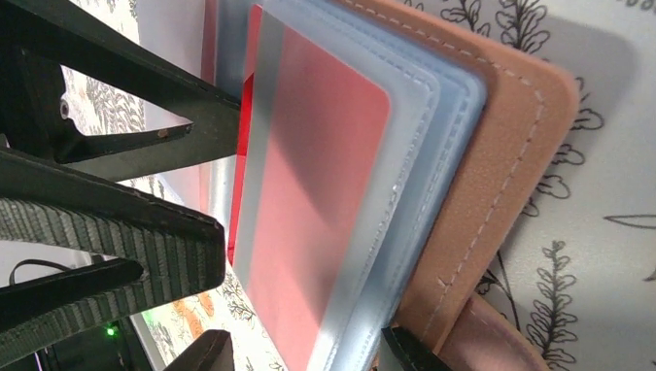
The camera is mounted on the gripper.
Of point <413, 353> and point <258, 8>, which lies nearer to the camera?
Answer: Point <413, 353>, it seems.
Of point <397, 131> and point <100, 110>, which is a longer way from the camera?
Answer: Point <100, 110> is farther.
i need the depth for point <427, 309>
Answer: The camera is 82 millimeters from point <427, 309>.
